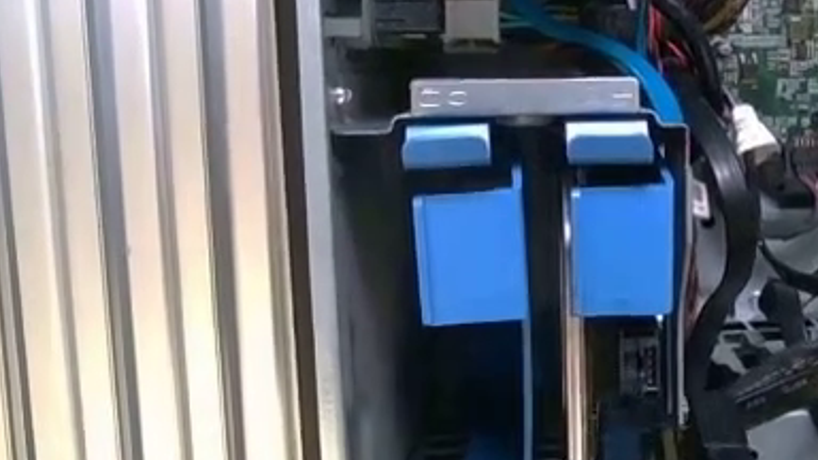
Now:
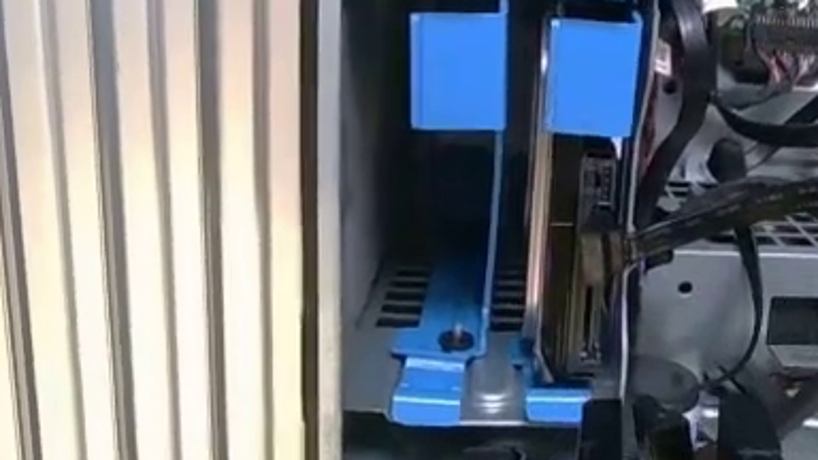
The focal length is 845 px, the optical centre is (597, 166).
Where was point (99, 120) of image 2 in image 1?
[110, 309]
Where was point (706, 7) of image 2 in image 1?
[741, 147]
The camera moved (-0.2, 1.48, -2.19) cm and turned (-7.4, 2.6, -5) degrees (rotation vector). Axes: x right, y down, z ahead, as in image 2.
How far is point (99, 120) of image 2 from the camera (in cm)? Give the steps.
Same point in image 1: (110, 309)
Lens distortion: small
With the camera's turn undone = (110, 309) rotated by (7.4, -2.6, 5) degrees = (57, 156)
Disparity in x = 57 - 99 = -42 px
Pixels from centre = 57 - 597 = -540 px
Depth = (focal length * move right - pixels from centre * move ahead) / disparity = (845 * (-0.2) - (-540) * (-2.19)) / (-42) = (-169 - 1182.6) / (-42) = -1351.6 / (-42) = 32.2 cm
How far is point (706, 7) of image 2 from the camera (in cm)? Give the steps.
Same point in image 1: (741, 147)
Lens distortion: small
With the camera's turn undone = (741, 147) rotated by (7.4, -2.6, 5) degrees = (709, 49)
Disparity in y = 49 - 7 = 42 px
Pixels from centre = 49 - 166 = -117 px
Depth = (focal length * move down - pixels from centre * move ahead) / disparity = (845 * 1.48 - (-117) * (-2.19)) / 42 = (1250.6 - 256.23) / 42 = 994.37 / 42 = 23.7 cm
